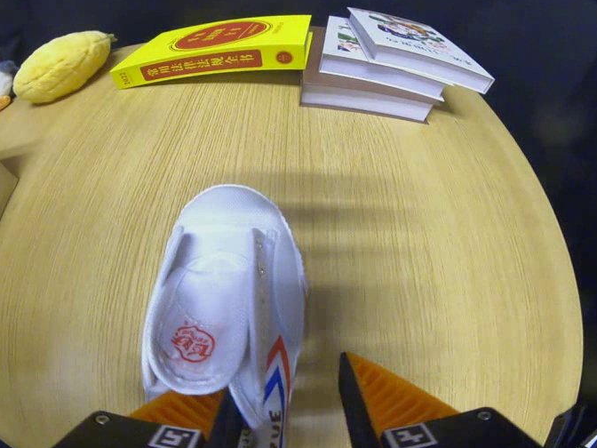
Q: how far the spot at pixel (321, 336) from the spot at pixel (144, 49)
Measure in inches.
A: About 18.3 inches.
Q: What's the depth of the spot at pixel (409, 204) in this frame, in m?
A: About 0.239 metres.
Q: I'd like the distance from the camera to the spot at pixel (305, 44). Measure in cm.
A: About 26.2 centimetres.
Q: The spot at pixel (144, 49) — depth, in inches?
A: About 11.9 inches.
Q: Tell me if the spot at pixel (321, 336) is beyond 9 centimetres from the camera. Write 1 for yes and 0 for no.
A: 1
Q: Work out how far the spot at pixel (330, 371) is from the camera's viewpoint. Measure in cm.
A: About 16.4 centimetres.
